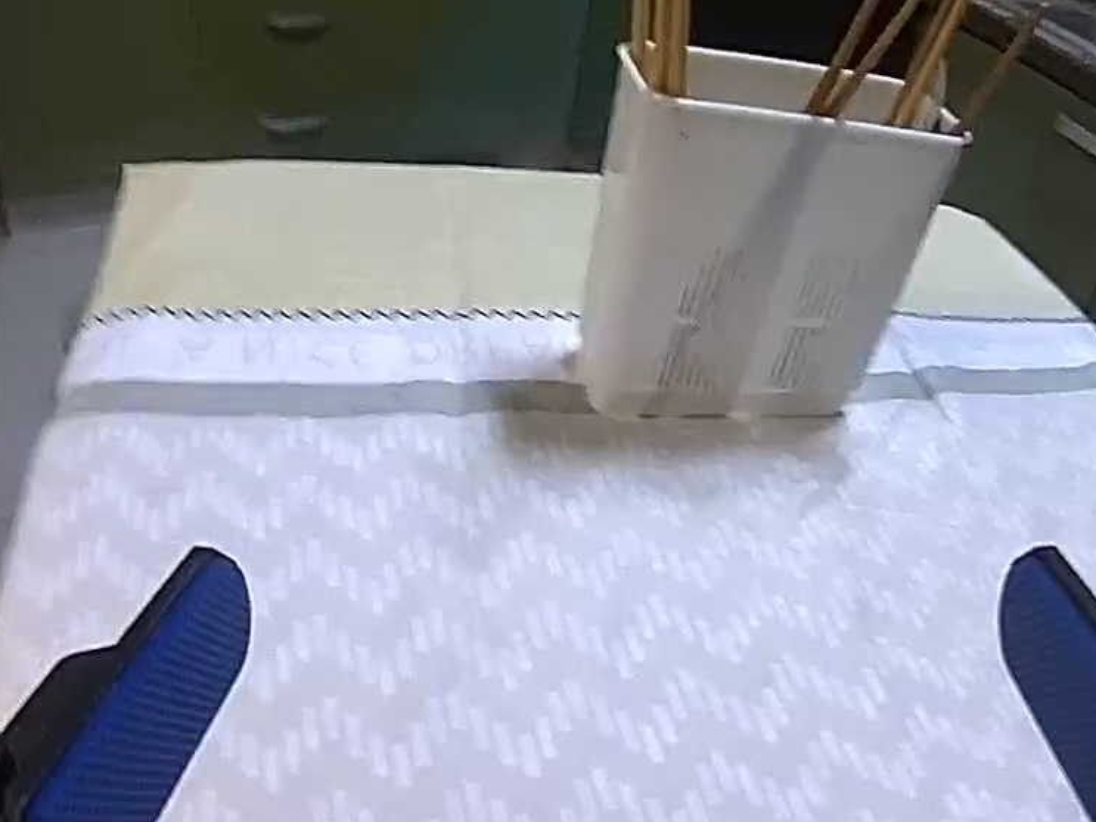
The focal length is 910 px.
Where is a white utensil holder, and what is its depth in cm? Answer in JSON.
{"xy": [758, 239], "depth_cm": 36.6}
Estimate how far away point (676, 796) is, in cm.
26.5
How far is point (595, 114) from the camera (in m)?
1.978
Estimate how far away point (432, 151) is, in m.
1.965
